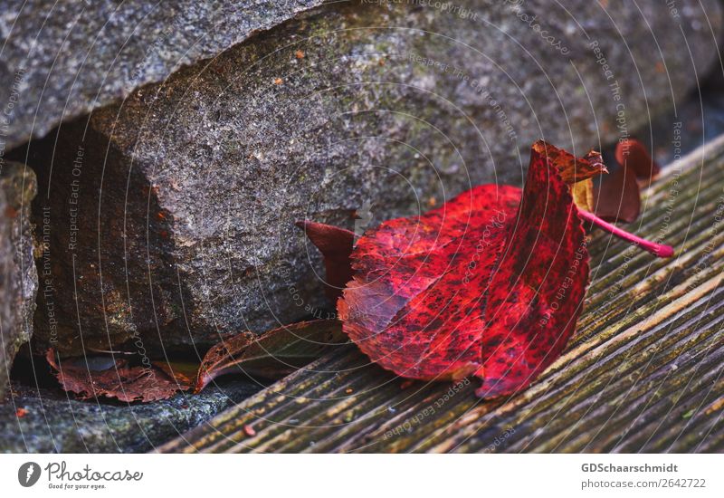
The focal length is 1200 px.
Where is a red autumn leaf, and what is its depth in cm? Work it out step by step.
Position in the image: (479, 280)
Endpoints: (362, 348), (604, 168)
Span in pixels = √((604 − 362)² + (348 − 168)²) = 302 px
Physical span ≈ 6.7 cm
Depth = focal length × physical span ÷ span in pixels = 1200 × 6.7 ÷ 302 = 26.6 cm
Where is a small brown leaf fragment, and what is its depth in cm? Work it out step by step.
Position in the image: (270, 350)
Endpoints: (199, 370), (340, 332)
Span in pixels = √((340 − 199)² + (370 − 332)²) = 146 px
Physical span ≈ 3.4 cm
Depth = focal length × physical span ÷ span in pixels = 1200 × 3.4 ÷ 146 = 27.9 cm
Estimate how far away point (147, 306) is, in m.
0.282
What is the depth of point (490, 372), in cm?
26.0
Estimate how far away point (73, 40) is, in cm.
24.8
